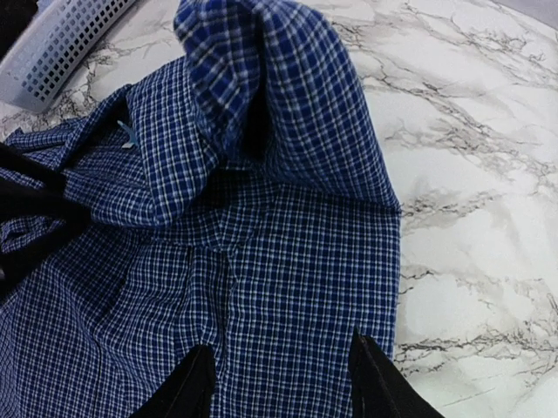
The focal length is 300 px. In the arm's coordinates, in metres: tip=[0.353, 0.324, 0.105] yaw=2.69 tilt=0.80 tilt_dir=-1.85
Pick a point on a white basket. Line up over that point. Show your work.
White basket: pixel (47, 52)
Going straight down, the gripper lands at: (296, 336)
Offset right in the picture ≈ -0.269 m
Offset up in the picture ≈ 0.274 m
Picture right, in the arm's axes = (cos(yaw), sin(yaw)) = (cos(2.69), sin(2.69)) = (-0.900, 0.436)
Picture up, in the arm's axes = (-sin(yaw), cos(yaw)) = (-0.436, -0.900)
Move = offset right × picture right + offset up × picture up = -0.269 × (-0.900, 0.436) + 0.274 × (-0.436, -0.900) = (0.123, -0.364) m
Goal = tip + move = (0.353, 0.324) + (0.123, -0.364) = (0.476, -0.040) m
Length of the move = √(0.123² + (-0.364)²) = 0.384 m
Lined up before moving (within 0.02 m)? 0.384 ≥ 0.02, so no
